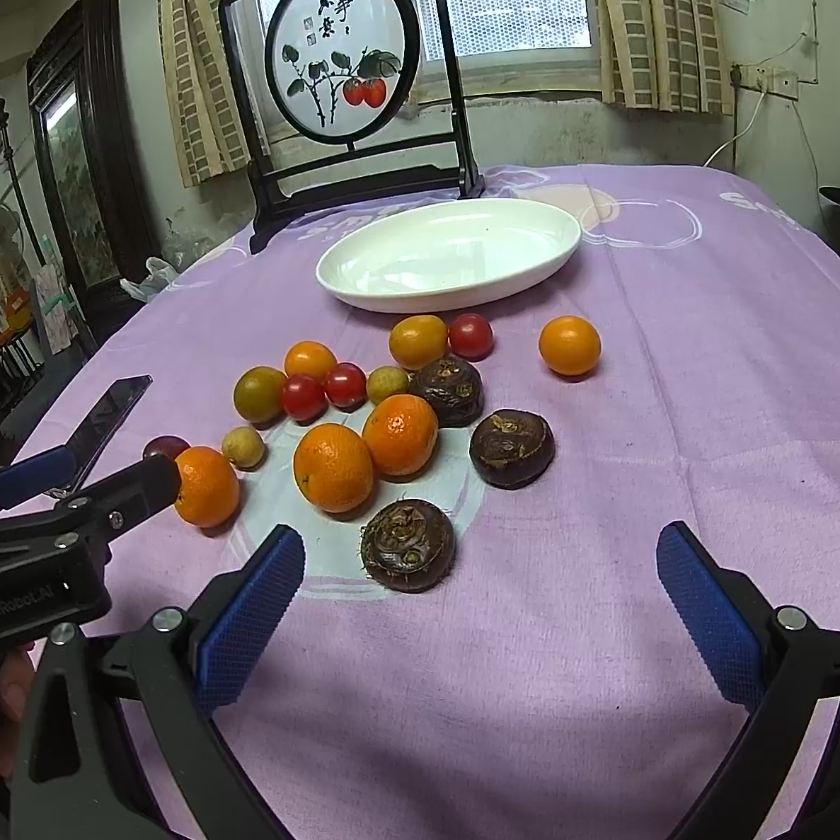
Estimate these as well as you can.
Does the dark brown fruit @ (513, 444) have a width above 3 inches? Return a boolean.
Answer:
False
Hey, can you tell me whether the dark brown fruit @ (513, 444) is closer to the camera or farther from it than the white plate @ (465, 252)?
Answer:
Closer.
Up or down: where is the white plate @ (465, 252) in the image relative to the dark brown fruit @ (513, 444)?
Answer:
Up.
